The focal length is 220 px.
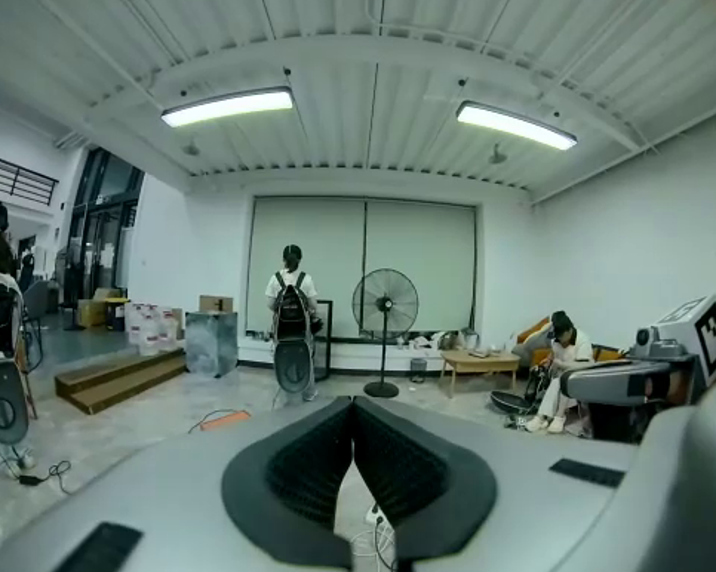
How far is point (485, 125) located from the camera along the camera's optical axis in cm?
145.7

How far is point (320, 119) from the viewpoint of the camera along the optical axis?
2024mm

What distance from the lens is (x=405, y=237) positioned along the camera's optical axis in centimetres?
334.9

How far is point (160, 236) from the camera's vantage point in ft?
10.165

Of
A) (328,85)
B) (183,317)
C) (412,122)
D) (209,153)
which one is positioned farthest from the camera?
(183,317)

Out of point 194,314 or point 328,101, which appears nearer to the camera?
point 328,101

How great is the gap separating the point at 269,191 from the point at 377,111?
2.038m

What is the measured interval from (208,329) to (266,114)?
261.3 cm

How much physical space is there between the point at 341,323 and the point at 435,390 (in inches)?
62.18

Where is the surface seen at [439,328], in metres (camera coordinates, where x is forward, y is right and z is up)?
(3.344, 1.261, -0.654)

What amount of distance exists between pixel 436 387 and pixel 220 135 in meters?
4.172

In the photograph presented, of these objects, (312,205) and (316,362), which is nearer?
(316,362)

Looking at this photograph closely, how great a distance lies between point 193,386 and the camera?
2.147 meters

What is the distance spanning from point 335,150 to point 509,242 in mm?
2928

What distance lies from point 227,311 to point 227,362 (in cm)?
70.4

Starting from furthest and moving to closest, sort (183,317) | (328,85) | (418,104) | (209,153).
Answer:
(183,317) > (209,153) > (418,104) > (328,85)

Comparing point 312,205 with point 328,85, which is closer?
point 328,85

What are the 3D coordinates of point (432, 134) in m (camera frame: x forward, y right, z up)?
(2.189, 0.849, 1.712)

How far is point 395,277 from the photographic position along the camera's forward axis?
2.575m

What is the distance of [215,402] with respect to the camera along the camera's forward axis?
190.2 cm

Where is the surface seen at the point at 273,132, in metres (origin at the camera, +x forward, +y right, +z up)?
(2.207, -0.972, 1.797)

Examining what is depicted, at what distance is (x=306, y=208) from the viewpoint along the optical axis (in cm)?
332.6

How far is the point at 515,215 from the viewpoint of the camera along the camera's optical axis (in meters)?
3.173
